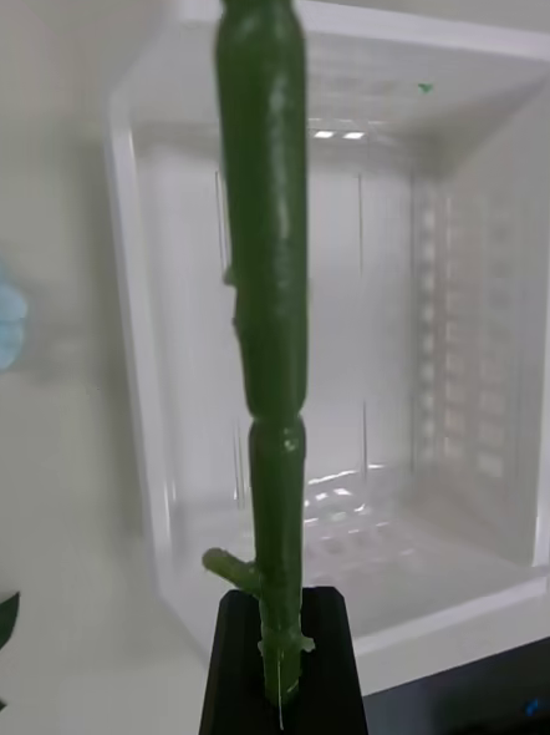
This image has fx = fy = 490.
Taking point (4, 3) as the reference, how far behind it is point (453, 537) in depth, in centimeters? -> 11.1 cm
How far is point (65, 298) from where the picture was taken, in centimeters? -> 32.5 cm
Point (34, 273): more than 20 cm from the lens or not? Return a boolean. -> True
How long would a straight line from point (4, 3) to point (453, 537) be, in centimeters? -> 48.2 cm
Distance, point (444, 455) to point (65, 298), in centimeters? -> 33.1 cm
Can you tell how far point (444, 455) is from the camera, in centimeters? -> 43.0 cm
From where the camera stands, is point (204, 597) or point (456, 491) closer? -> Point (204, 597)
